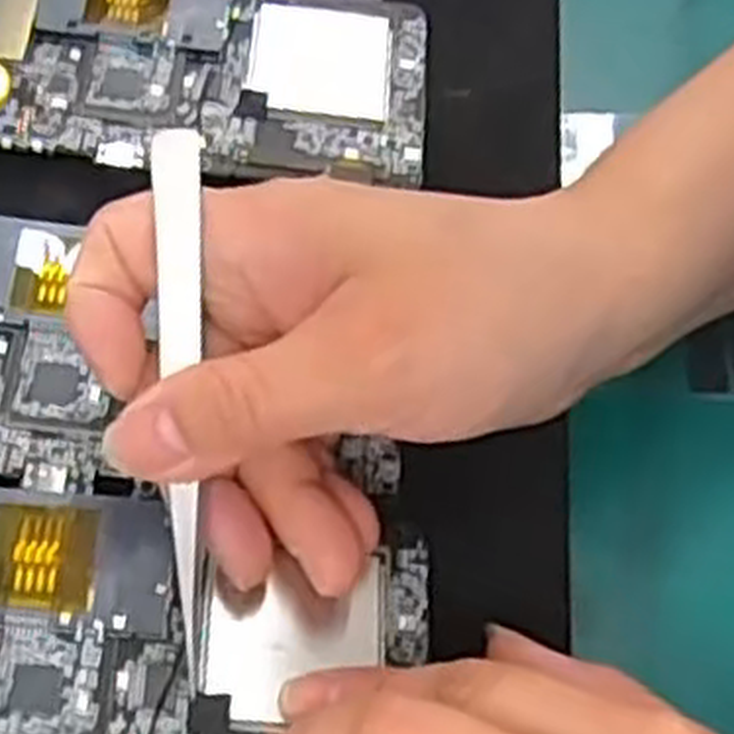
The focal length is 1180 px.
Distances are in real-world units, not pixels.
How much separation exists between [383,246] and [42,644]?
12.2 centimetres

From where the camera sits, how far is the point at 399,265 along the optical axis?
244 millimetres

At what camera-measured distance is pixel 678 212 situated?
263 mm

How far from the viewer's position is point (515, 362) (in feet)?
0.805

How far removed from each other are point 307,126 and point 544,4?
0.095 metres

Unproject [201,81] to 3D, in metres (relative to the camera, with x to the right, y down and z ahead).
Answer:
(-0.049, -0.085, 0.342)

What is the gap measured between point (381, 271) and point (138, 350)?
0.183 ft

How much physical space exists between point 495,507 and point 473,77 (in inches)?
5.40

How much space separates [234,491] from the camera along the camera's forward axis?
0.266 metres

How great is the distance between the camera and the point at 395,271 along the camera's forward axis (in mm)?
243

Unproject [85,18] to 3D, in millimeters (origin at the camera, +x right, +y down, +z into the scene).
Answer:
(-84, -105, 342)

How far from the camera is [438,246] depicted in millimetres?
247

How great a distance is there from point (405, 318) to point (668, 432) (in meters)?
0.115

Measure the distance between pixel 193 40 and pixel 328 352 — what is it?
15.0 cm

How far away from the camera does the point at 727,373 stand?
33.2 cm

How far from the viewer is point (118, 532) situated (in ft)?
0.932

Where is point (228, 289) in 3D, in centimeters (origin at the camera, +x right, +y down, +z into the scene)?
(-3.0, -1.7, 25.4)

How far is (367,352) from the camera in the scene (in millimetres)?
238
